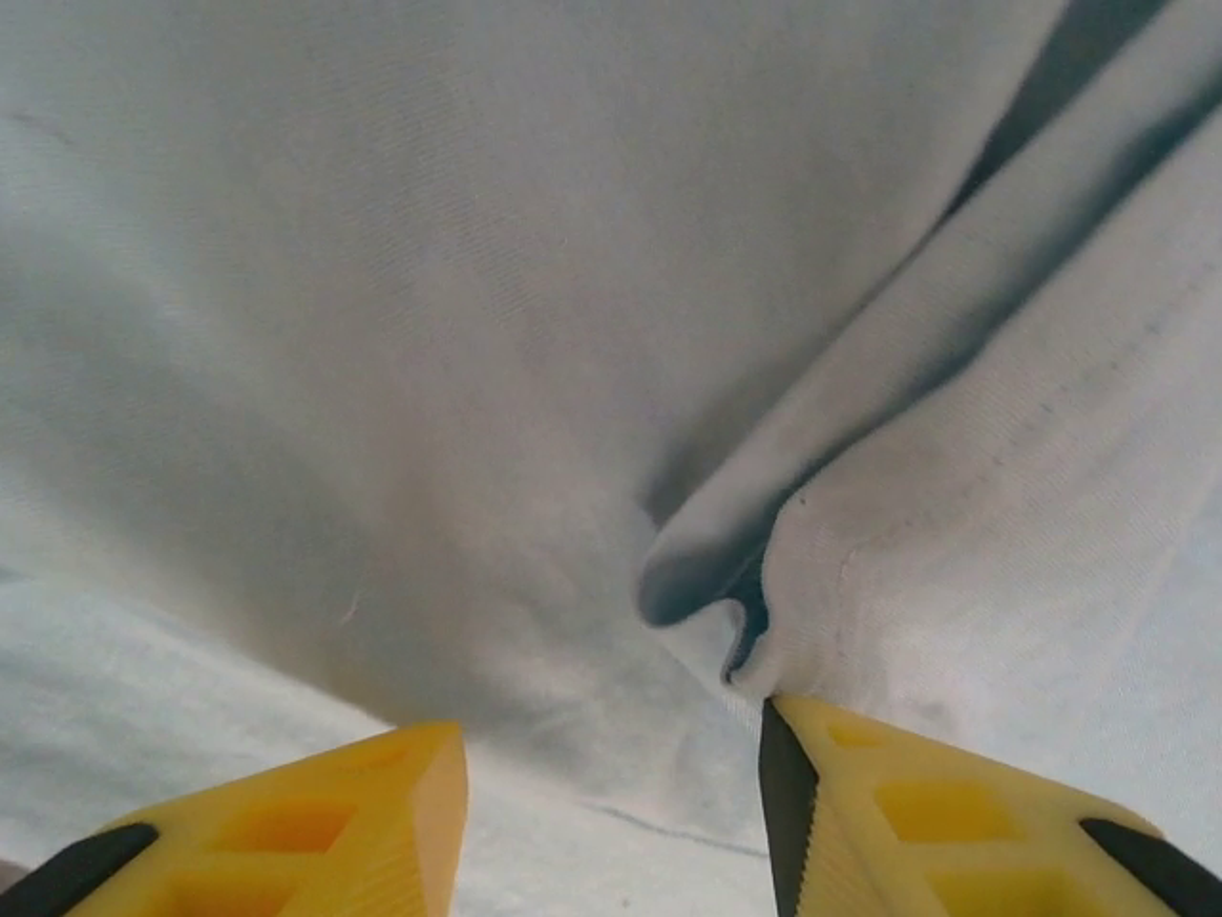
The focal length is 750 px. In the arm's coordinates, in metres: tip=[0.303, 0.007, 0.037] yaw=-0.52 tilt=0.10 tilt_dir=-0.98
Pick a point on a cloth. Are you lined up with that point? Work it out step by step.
Cloth: pixel (417, 310)
Going straight down, the gripper lands at: (597, 612)
Gap right in the picture ≈ -0.021 m
Gap up in the picture ≈ 0.048 m
Picture right, in the arm's axes = (cos(yaw), sin(yaw)) = (cos(-0.52), sin(-0.52)) = (0.868, -0.497)
Picture up, in the arm's axes = (-sin(yaw), cos(yaw)) = (0.497, 0.868)
Move = gap right * picture right + gap up * picture up = -0.021 * (0.868, -0.497) + 0.048 * (0.497, 0.868) = (0.006, 0.052) m
Goal = tip + move = (0.303, 0.007) + (0.006, 0.052) = (0.309, 0.059) m
Distance to move = sqrt(0.006^2 + 0.052^2) = 0.052 m
Lined up (within 0.02 m)? 0.052 >= 0.02, so no
